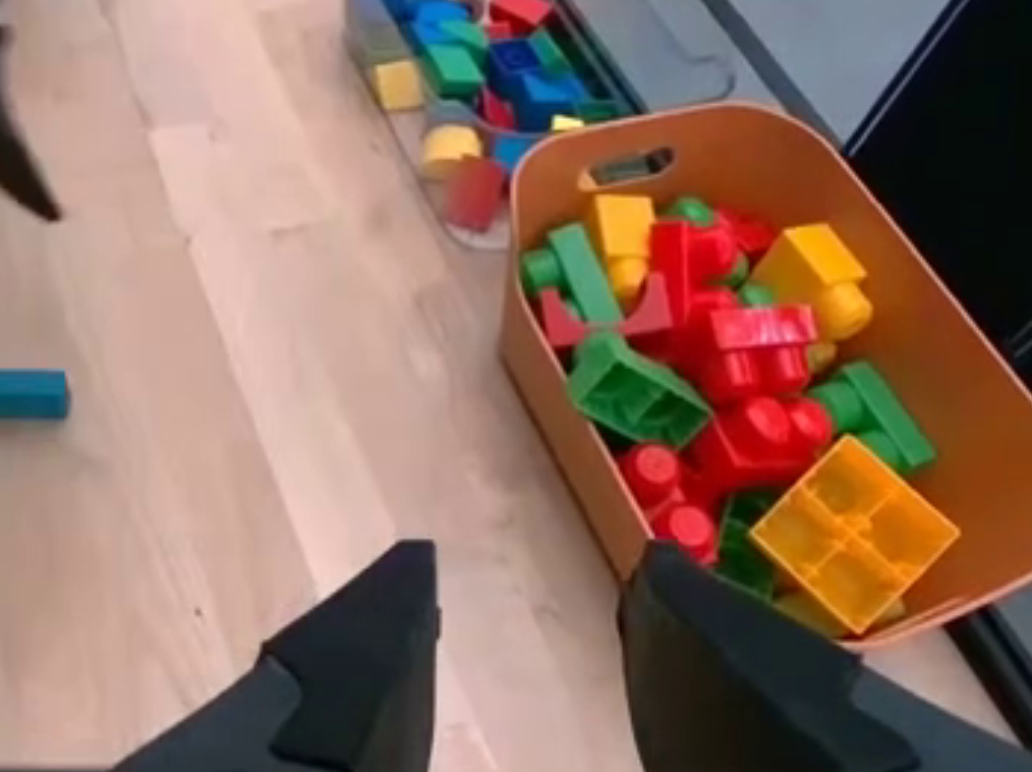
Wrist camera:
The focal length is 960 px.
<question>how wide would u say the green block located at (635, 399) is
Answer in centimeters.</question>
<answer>3.7</answer>
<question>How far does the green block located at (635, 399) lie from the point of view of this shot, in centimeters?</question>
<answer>45.1</answer>
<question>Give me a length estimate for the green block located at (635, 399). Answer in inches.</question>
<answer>2.7</answer>
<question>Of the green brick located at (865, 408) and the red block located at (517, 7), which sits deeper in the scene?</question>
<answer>red block</answer>
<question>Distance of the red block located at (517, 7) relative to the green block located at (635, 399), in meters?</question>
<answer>0.354</answer>
